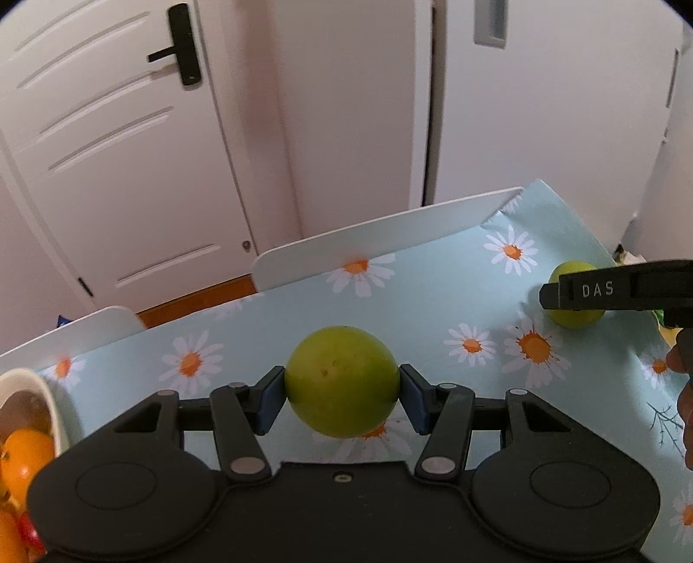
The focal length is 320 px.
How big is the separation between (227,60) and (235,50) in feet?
0.128

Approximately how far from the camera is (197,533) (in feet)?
0.131

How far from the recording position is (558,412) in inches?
2.98

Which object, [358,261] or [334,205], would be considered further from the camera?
[334,205]

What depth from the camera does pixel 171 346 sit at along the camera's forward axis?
0.226 m

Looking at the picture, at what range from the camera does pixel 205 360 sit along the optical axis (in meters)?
0.217

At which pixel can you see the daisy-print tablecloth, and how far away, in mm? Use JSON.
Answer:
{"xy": [433, 303], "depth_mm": 242}

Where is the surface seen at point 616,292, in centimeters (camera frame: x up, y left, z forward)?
(0.3, -12.7, 11.1)

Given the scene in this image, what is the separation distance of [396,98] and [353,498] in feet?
1.113

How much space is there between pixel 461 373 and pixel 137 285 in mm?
1354

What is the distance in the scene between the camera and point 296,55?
0.540 m

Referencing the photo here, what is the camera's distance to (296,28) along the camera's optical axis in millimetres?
470

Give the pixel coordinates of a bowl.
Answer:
(47, 402)

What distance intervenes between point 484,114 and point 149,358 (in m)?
0.403

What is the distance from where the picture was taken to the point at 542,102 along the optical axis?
11.61 inches

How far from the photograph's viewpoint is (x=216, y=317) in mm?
241

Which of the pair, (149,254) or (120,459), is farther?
(149,254)

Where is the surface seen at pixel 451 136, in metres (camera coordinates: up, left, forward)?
(0.173, -0.115, 0.299)

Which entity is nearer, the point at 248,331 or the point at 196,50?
the point at 248,331
